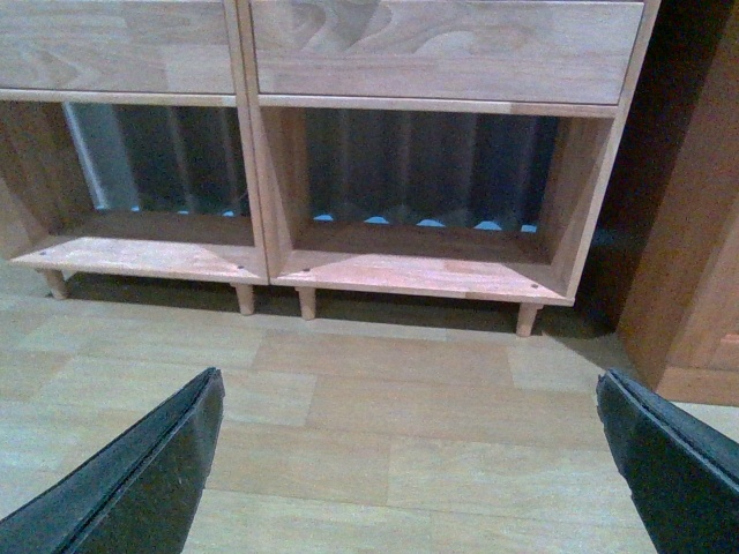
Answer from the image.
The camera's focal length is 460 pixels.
In this image, pixel (432, 371) is behind pixel (676, 154) by roughly 15.6 cm.
From the viewpoint of this photo, pixel (60, 448) is 75.2 cm away.
In the depth comparison of pixel (364, 36) and pixel (42, 179), the closer one is pixel (364, 36).
Weighing pixel (32, 471) against pixel (68, 197) for camera distance, the nearer is pixel (32, 471).
The estimated depth of the darker wooden cabinet at (693, 266) from the camera is 72.1 cm.
Straight-line distance, pixel (676, 154) to the darker wooden cabinet at (693, 266): 18.7 cm.
